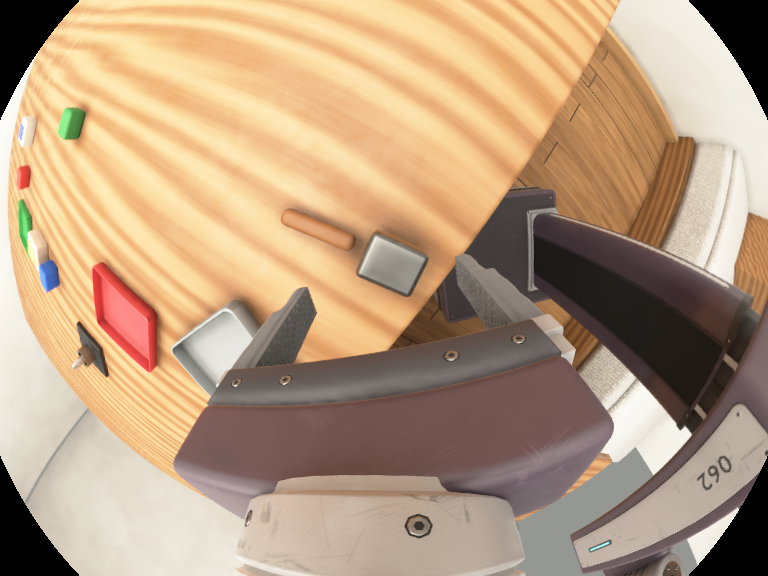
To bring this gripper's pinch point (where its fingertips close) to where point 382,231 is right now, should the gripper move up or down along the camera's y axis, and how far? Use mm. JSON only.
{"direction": "up", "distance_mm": 46}

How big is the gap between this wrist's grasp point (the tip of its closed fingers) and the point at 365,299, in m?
0.065

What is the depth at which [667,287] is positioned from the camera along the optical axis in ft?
0.729

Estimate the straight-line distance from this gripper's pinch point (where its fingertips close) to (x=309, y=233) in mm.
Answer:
78

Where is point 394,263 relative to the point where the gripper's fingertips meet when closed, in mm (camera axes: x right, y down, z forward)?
(9, -17, 9)

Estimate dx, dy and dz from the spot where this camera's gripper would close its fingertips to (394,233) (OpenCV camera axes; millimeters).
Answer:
(10, -47, 36)

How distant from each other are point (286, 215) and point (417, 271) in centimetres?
11.9

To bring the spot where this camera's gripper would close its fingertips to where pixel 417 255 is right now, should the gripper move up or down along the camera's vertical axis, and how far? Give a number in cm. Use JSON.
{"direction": "up", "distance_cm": 2.4}

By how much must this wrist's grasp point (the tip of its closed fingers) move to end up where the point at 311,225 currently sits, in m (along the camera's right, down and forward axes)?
(-0.060, -0.051, 0.015)

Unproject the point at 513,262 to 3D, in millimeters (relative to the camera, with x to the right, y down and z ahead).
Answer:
(414, -81, 732)

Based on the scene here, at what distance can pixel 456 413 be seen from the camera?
0.048 metres

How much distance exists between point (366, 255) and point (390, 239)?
22 mm

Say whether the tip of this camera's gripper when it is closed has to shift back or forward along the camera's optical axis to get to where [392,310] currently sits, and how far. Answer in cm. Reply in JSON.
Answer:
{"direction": "forward", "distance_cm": 6.6}

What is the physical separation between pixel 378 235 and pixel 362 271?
3.1cm

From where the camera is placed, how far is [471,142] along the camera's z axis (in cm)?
18.9

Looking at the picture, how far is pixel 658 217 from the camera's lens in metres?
0.715

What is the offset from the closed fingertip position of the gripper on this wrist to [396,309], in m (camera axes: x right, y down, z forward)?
(0.013, 0.023, 0.066)

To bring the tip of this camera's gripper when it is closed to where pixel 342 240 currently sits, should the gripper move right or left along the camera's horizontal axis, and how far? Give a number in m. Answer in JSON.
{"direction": "left", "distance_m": 0.033}

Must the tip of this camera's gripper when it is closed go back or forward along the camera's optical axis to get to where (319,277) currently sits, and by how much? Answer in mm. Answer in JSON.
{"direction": "forward", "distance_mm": 52}

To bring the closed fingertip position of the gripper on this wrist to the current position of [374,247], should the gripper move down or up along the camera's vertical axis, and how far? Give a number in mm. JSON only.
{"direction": "up", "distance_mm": 29}
